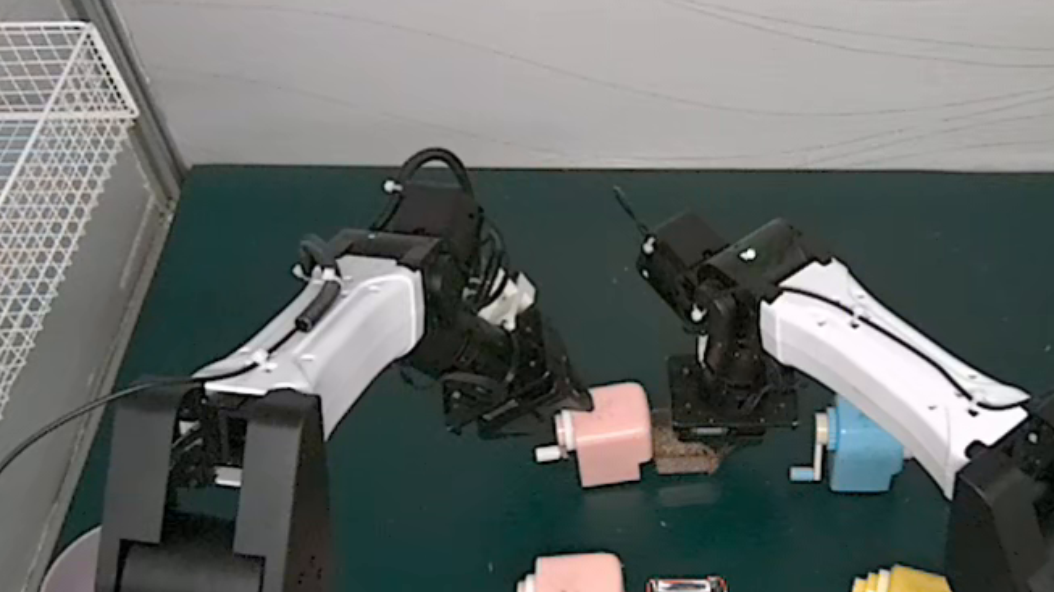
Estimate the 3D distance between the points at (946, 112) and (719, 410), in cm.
48.3
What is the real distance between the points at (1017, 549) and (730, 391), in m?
0.280
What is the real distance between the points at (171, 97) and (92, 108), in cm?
43.3
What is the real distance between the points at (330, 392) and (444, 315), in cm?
17.2
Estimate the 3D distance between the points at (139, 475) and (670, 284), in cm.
41.2
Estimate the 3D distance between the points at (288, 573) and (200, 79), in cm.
77.2
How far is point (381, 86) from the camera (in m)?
1.188
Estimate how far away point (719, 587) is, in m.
0.916
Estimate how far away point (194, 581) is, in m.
0.543
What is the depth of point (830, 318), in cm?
73.8
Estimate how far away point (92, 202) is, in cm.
76.8
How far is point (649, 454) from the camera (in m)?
0.979
